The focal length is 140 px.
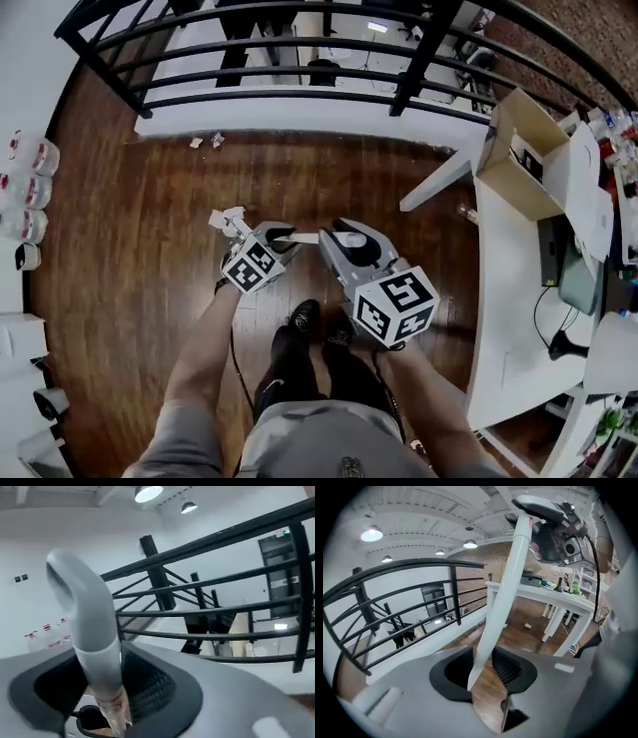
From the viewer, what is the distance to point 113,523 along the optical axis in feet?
9.608

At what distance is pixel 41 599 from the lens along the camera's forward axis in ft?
5.741

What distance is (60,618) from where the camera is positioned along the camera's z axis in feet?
6.732

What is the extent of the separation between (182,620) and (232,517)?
4460 mm

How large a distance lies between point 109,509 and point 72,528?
4.505 feet

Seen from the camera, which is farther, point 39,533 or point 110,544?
point 110,544

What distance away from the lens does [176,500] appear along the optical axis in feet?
15.128

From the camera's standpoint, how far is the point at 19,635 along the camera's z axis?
1.496 meters

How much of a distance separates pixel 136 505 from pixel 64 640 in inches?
178.22

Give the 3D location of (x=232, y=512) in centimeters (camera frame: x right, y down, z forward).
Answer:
(294.9, -319.6, 418.6)

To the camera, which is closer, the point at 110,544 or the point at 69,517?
the point at 69,517

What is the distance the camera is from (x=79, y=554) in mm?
2246

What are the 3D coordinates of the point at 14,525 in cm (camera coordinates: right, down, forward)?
(-221.9, -129.8, 111.3)

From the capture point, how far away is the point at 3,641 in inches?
50.54

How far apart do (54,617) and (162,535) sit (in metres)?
4.869

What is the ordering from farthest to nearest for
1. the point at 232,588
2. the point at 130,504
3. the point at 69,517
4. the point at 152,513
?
the point at 232,588
the point at 152,513
the point at 130,504
the point at 69,517

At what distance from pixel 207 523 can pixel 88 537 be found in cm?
449.7

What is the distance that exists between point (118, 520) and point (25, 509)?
94.70 inches

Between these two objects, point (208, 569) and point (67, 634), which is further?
point (208, 569)

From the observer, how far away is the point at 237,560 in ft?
16.258

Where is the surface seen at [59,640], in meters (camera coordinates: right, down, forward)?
(-1.486, 0.542, 1.877)

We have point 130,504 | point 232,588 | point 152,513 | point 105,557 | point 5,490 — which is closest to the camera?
point 5,490

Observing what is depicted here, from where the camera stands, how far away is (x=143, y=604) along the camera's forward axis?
11.575ft
